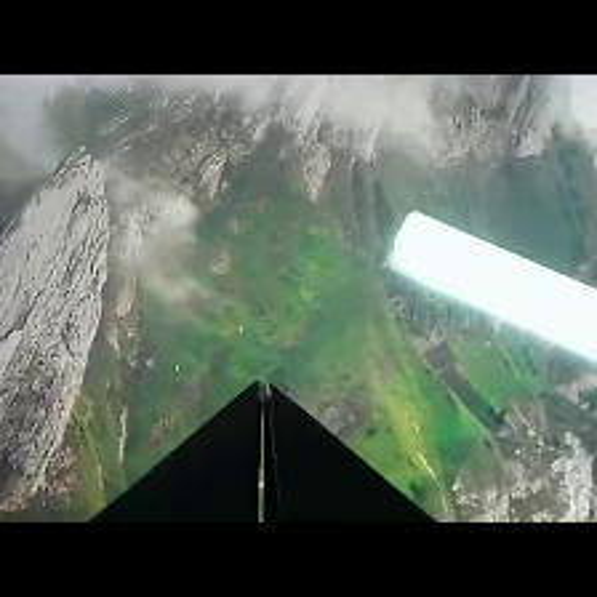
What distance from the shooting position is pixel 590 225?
394 mm

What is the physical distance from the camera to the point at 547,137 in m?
0.417

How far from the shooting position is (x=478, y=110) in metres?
0.428

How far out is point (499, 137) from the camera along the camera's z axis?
420 millimetres

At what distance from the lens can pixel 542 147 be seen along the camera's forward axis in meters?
0.416

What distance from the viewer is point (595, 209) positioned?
1.306ft
